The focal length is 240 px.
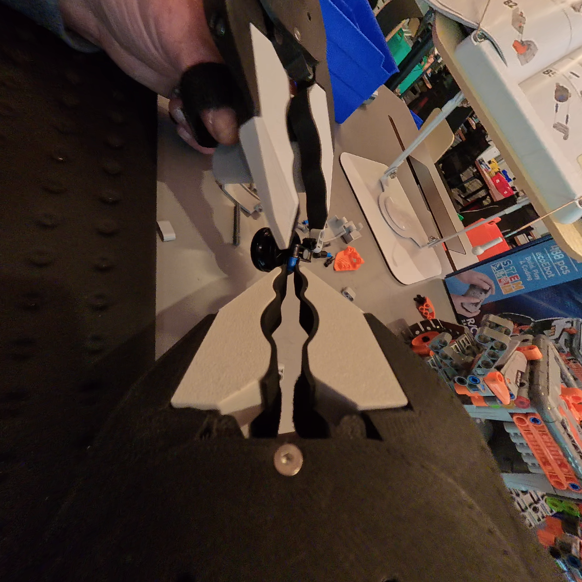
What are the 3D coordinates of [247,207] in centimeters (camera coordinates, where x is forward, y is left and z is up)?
(22.4, 4.0, 7.7)

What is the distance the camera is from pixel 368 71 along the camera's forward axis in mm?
342

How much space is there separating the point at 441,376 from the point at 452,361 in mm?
39

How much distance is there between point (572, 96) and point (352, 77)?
24.5 cm

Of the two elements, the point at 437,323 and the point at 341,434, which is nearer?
the point at 341,434

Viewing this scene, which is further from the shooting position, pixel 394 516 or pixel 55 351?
pixel 55 351

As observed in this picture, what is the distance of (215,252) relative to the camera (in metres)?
0.195

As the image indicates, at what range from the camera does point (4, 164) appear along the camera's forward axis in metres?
0.122

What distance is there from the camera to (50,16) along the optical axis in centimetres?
14.6

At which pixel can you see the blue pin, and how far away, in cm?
(291, 261), 14.2 cm

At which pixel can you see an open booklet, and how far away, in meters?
(555, 82), 0.240 meters

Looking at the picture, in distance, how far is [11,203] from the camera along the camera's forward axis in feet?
0.387

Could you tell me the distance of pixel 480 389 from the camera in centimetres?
15.8

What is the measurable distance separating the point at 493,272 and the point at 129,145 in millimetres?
461

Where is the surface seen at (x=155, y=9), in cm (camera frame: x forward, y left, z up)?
(12.2, 6.7, 14.0)

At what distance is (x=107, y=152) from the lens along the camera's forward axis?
0.505 ft

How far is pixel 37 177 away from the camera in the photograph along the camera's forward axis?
0.420 ft

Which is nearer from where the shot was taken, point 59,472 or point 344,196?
point 59,472

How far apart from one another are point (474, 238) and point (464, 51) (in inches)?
63.02

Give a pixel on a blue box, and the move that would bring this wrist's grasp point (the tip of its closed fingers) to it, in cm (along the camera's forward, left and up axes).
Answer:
(519, 274), offset (18.6, -31.7, 0.8)
